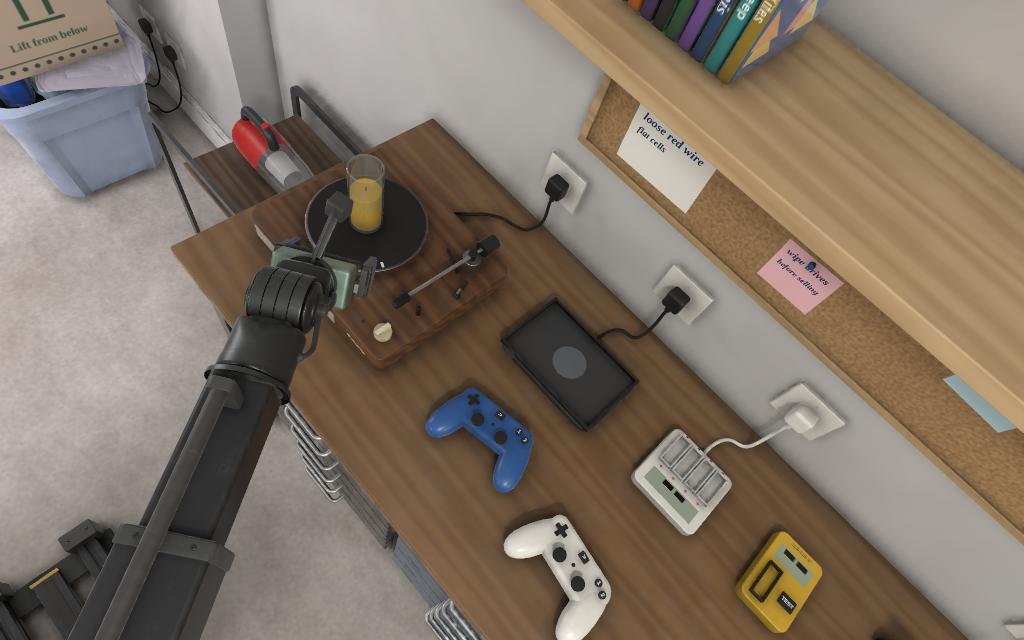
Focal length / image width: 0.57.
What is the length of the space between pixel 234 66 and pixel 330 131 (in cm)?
28.2

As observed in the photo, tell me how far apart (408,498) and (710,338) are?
0.547 metres

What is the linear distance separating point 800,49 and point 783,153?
0.154m

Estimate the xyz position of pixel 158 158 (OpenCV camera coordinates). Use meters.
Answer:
(-1.154, -0.527, 1.939)

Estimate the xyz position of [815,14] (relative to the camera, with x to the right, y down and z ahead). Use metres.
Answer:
(0.280, -0.282, 0.548)

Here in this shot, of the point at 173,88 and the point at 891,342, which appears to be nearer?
the point at 891,342

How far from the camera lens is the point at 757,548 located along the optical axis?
934mm

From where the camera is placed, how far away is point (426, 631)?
149.0 centimetres

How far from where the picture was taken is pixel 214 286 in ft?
3.121

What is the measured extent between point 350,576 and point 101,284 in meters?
1.116

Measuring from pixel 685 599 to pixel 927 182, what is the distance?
2.131ft

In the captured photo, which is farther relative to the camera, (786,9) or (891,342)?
(891,342)

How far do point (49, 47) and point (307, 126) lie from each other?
0.636 meters

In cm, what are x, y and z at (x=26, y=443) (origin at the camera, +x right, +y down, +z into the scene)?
(-122.8, 31.2, 150.2)

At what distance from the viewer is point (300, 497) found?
62.05 inches

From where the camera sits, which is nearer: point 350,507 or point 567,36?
point 567,36

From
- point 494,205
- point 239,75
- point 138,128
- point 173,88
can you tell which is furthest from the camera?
point 173,88

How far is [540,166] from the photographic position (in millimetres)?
1064

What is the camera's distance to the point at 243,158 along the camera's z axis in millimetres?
1516

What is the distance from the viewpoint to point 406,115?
4.258 ft

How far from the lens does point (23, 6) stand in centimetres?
138.6

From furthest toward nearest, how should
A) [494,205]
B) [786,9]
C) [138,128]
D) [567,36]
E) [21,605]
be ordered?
[138,128] → [21,605] → [494,205] → [567,36] → [786,9]

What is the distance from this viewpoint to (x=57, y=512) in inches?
56.94
